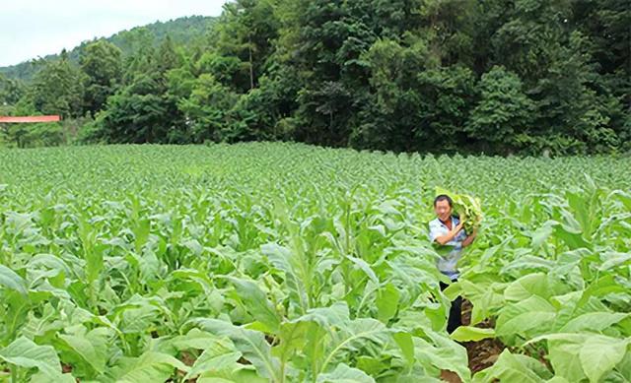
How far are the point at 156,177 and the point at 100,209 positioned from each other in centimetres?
1491

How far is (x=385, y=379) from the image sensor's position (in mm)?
2543

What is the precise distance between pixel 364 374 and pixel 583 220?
218 cm

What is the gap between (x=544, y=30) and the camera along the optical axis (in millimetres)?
37094

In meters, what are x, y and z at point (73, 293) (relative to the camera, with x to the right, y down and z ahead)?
(-1.33, 0.56, 3.41)

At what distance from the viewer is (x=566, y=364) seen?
7.78ft

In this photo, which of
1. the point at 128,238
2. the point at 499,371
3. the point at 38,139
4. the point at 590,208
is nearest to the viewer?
the point at 499,371

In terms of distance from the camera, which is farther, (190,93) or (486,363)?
(190,93)

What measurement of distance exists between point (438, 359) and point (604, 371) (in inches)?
26.4

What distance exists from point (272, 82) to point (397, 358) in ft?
163

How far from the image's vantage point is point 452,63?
1635 inches

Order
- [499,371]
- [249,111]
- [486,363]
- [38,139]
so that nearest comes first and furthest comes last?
[499,371] → [486,363] → [249,111] → [38,139]

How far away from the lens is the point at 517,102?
1419 inches

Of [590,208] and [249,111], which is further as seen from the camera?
[249,111]

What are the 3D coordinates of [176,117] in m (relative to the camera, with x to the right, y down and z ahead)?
(-13.23, -7.06, 59.38)

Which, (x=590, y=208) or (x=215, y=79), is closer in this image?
(x=590, y=208)

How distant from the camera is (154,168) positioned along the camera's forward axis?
28.3 meters

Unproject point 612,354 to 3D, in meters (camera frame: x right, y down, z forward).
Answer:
(0.96, 0.53, 2.01)

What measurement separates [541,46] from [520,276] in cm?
3636

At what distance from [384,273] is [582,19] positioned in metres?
44.8

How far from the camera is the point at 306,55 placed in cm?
4669

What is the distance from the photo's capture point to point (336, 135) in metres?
46.7

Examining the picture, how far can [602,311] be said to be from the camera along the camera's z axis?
2596 millimetres
